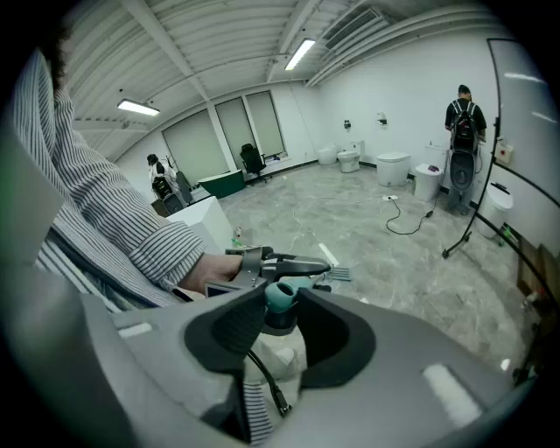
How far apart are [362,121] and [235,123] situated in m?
3.457

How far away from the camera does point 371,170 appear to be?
263.6 centimetres

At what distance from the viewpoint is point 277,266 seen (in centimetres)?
21.2

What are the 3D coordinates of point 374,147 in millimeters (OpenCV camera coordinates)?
(2194, -1758, 2449)

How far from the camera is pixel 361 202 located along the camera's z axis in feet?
5.463

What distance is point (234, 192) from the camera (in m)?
3.566

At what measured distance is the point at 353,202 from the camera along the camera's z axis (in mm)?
1722

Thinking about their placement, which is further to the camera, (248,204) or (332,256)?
(248,204)

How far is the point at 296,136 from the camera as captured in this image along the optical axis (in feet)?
12.473

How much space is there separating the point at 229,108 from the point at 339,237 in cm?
446.4

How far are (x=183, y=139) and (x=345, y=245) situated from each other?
4.878 m

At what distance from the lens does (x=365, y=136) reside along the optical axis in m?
2.560

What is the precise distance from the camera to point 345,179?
2475 millimetres

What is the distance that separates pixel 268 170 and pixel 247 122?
1.638m

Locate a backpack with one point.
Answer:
[463, 119]

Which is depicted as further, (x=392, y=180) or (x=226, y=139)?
(x=226, y=139)

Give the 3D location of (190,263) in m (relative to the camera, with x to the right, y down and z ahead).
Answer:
(-0.136, 0.062, 0.172)

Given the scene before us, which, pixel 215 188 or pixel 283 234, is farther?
pixel 215 188
